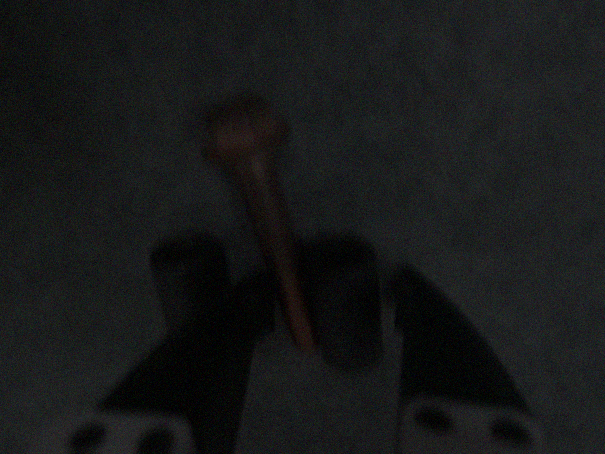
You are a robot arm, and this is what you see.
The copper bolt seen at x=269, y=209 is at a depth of 4 inches.
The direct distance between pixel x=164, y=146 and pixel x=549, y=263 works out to 5 inches.
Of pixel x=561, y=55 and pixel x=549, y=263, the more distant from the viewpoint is pixel x=549, y=263.
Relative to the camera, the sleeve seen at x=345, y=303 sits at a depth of 4 inches.
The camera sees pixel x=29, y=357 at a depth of 6 inches.
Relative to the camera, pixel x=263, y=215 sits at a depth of 4 inches.
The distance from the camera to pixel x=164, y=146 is 4 inches.
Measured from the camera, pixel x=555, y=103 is 4 inches away.
